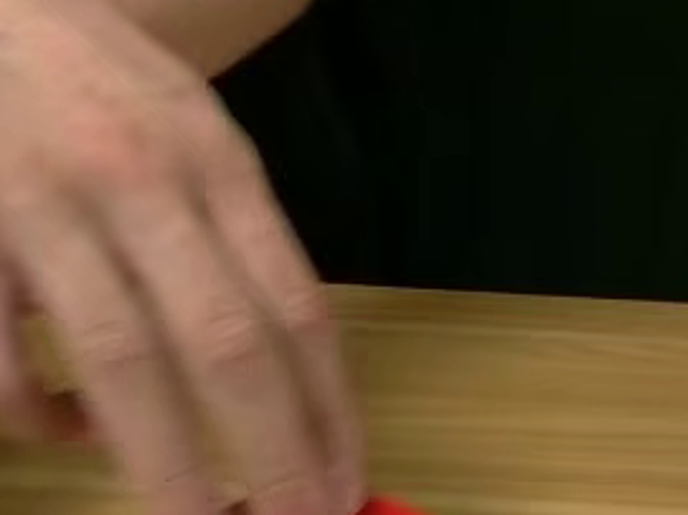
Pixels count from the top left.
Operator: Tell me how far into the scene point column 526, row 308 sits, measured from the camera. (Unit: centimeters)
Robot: Somewhere near 62.2 cm.
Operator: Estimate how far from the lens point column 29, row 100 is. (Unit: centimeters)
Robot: I'd say 24.4 cm.
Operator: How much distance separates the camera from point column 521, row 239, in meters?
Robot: Somewhere near 0.796 m.
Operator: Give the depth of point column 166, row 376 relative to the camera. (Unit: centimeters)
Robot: The depth is 22.1 cm.
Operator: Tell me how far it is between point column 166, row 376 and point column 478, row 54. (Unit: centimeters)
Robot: Approximately 55.8 cm.
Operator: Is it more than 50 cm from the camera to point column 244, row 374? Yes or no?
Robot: no
